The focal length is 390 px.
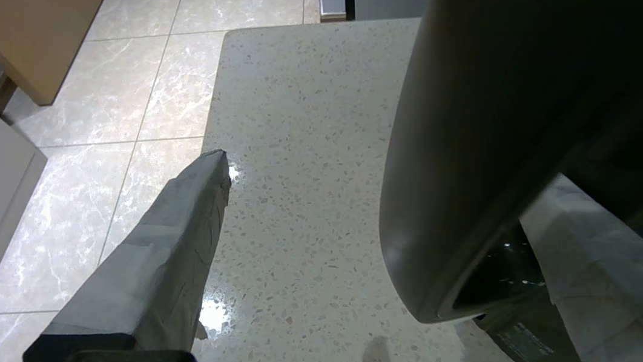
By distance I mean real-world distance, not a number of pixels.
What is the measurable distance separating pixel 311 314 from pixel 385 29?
0.253 meters

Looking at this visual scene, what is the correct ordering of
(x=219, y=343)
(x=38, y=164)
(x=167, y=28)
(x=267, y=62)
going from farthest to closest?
(x=167, y=28), (x=38, y=164), (x=267, y=62), (x=219, y=343)

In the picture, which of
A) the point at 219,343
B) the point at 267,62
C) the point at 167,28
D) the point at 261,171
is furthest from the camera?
the point at 167,28

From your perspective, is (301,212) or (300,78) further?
(300,78)

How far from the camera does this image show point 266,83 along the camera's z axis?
326 millimetres

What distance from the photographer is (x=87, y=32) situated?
1.859 meters

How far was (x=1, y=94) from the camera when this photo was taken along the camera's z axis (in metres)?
1.571

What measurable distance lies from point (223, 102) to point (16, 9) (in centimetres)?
163.7

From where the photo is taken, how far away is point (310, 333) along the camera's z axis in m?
0.216

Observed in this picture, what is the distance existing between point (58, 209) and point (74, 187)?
3.48 inches

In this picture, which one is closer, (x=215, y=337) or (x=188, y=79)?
(x=215, y=337)

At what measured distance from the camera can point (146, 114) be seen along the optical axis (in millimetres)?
1531

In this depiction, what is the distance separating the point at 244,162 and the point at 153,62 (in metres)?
1.640

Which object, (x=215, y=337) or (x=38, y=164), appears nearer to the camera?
(x=215, y=337)

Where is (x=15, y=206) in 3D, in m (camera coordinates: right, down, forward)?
(-0.988, 0.081, 1.290)

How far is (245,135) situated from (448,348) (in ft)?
0.651

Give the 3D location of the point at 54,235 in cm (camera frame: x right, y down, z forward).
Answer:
(-84.7, 17.2, 126.6)

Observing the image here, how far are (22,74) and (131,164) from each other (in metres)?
0.548

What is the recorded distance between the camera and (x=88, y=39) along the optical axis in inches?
72.41

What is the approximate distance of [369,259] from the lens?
0.235m

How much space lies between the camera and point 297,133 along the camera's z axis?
29.3 centimetres

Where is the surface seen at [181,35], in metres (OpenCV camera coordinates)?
(-0.630, -0.659, 1.788)

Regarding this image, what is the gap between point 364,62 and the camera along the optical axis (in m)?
0.326
